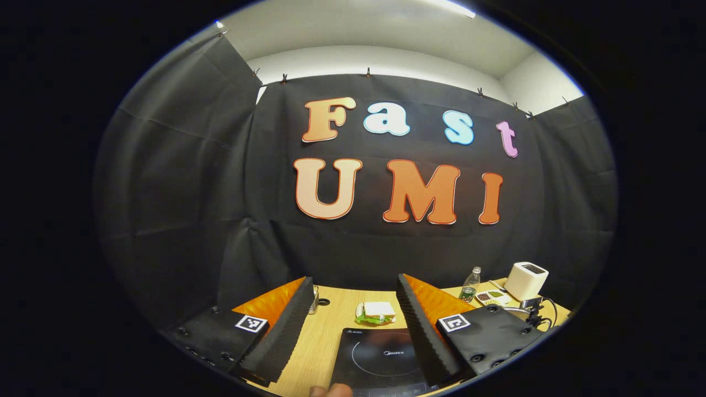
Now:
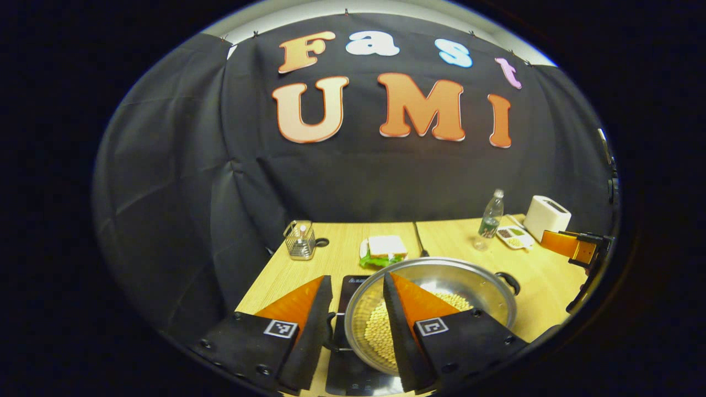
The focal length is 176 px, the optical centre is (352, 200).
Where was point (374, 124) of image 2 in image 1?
[379, 209]
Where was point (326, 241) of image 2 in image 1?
[327, 301]
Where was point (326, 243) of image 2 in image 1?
[327, 303]
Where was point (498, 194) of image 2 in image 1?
[476, 270]
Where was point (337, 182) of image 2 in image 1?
[341, 255]
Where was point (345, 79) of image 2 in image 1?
[359, 163]
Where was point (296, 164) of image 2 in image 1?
[307, 234]
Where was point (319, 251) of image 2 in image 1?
[320, 308]
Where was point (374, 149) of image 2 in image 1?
[376, 230]
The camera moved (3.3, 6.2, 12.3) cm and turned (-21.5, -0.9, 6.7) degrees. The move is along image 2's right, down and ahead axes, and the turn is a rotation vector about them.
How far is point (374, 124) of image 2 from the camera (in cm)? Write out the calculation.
Same point in image 1: (379, 209)
Lens distortion: too large to triangulate
Depth ≈ 57.7 cm
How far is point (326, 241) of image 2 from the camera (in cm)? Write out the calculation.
Same point in image 1: (327, 301)
Lens distortion: too large to triangulate
Depth ≈ 58.6 cm
